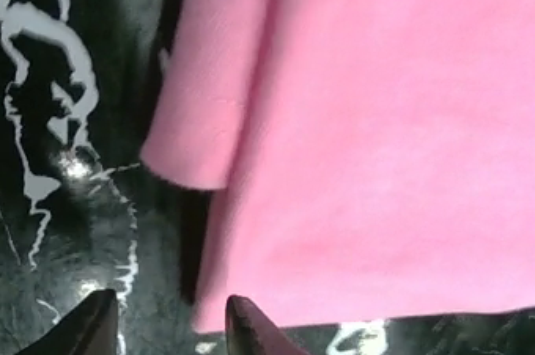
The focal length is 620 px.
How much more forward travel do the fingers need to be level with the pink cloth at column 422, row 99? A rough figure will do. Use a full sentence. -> The fingertips would come level with the pink cloth at column 422, row 99 after a forward move of 3 cm.
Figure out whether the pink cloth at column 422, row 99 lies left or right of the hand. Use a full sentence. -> The side of the gripper that the pink cloth at column 422, row 99 is on is the right.
